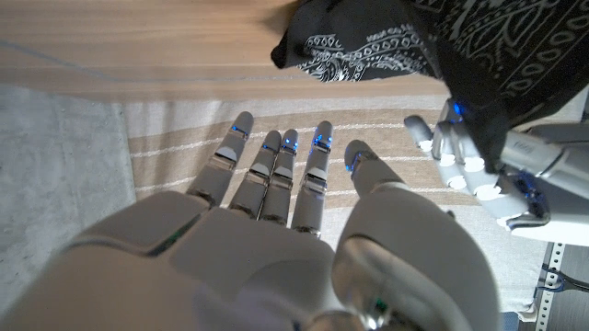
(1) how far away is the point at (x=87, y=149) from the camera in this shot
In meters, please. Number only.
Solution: 0.591
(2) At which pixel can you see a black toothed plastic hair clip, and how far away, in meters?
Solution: not in this picture
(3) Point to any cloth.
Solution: (x=368, y=46)
